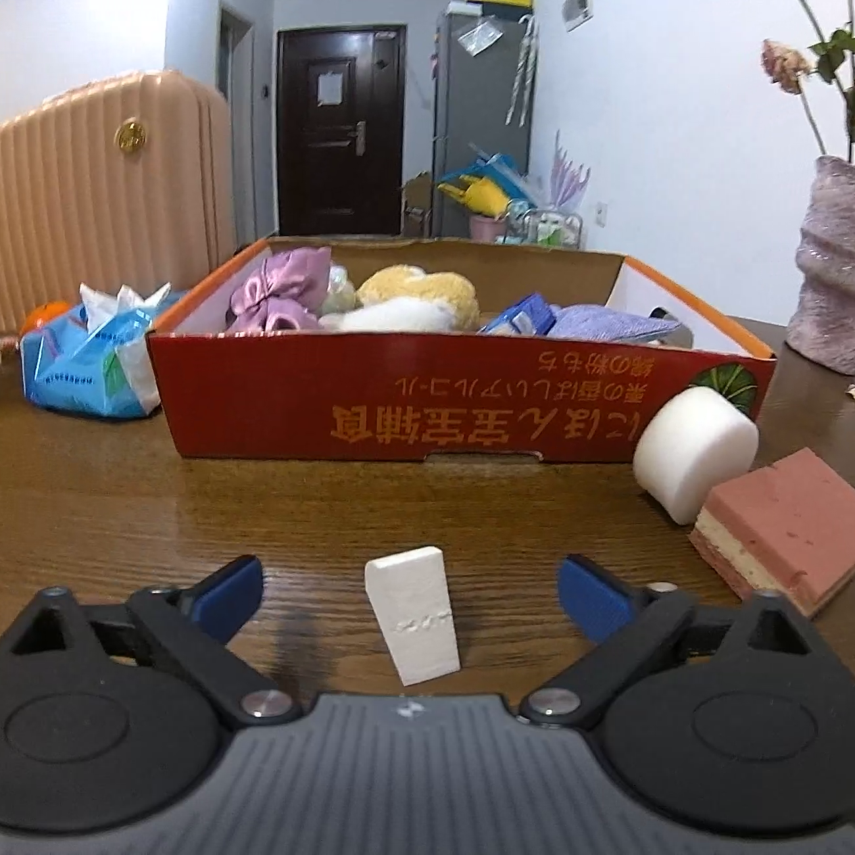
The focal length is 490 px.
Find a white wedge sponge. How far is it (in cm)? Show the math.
Location: (415, 612)
Endpoints: (379, 625), (451, 607)
Span in pixels = √((451 − 379)² + (625 − 607)²) = 74 px
Actual span ≈ 2.3 cm
Distance from the camera = focal length × actual span ÷ span in pixels = 490 × 2.3 ÷ 74 = 15.2 cm
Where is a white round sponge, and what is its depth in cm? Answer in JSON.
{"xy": [695, 434], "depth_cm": 19.1}
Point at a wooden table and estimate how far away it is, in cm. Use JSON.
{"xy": [87, 500], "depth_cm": 20.9}
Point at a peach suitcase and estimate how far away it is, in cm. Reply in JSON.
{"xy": [87, 184], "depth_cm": 30.8}
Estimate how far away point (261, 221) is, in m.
3.939
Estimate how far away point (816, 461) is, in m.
0.196
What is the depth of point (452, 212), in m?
2.693
